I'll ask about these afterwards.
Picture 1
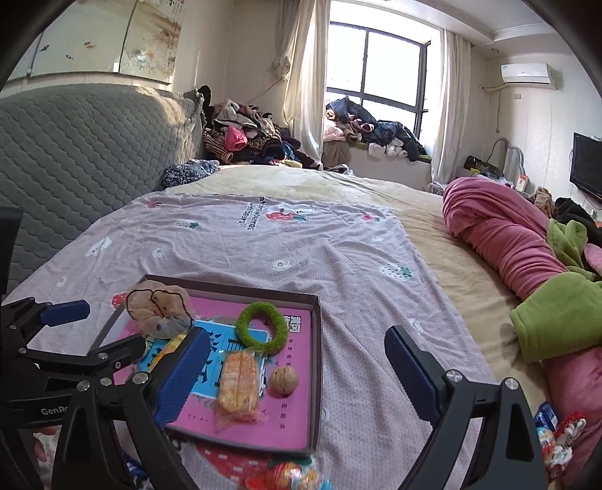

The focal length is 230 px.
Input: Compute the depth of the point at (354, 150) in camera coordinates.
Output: About 238.7 centimetres.
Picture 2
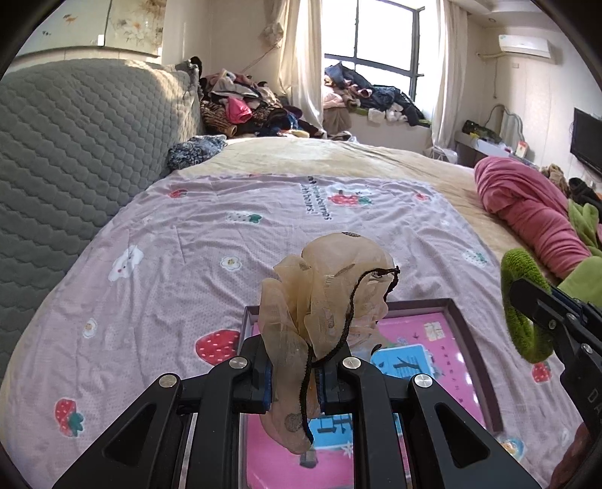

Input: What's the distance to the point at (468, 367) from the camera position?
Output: Its depth is about 23.1 centimetres.
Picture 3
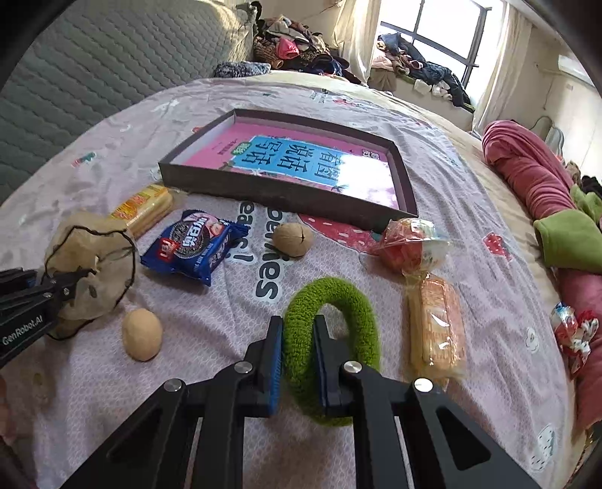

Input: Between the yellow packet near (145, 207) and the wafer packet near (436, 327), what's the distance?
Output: It comes to 26.1 centimetres.
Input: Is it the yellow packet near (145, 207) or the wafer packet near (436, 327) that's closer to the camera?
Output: the wafer packet
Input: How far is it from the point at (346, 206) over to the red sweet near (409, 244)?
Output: approx 7.8 centimetres
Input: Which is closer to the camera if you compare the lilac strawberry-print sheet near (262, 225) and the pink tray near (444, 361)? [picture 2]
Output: The pink tray is closer to the camera.
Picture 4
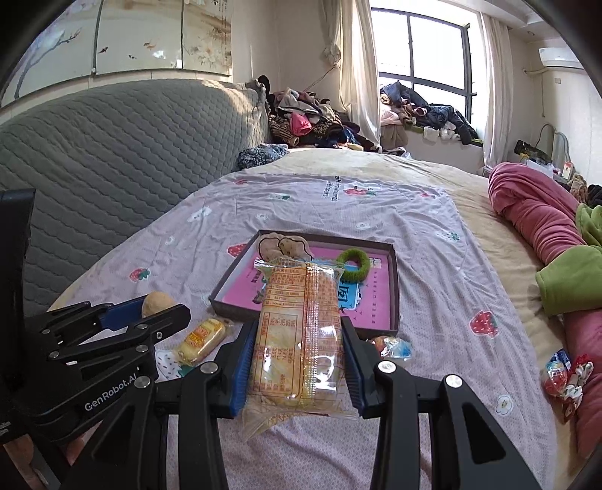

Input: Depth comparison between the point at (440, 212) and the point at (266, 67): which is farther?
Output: The farther one is the point at (266, 67).
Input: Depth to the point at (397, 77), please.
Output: 222.9 centimetres, roughly.
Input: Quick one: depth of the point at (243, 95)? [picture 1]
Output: Its depth is about 198.1 centimetres.
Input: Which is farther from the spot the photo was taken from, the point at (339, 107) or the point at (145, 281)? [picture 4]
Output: It would be the point at (339, 107).
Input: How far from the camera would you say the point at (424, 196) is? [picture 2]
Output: Roughly 67.4 centimetres.
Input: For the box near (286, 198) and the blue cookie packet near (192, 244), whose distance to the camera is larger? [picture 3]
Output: The box is further away.
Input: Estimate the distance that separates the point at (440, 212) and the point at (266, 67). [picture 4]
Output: My estimate is 239.3 centimetres.
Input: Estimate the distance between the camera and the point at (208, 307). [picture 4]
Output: It's about 39.0 centimetres away.
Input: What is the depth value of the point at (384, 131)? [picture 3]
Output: Maybe 43.6 centimetres.
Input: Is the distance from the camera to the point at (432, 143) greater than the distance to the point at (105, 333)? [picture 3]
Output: yes
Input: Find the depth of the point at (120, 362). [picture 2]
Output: Estimated at 21.7 centimetres.
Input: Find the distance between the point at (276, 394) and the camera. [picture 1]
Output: The depth is 23.5 centimetres.
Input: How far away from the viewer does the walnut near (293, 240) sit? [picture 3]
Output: I'd say 18.3 centimetres.
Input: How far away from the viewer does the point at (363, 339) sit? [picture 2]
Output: That's 10.8 centimetres.
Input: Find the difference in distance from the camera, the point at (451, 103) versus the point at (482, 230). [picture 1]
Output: by 120.2 centimetres
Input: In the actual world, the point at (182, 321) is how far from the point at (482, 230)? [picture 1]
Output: Approximately 80.0 centimetres.
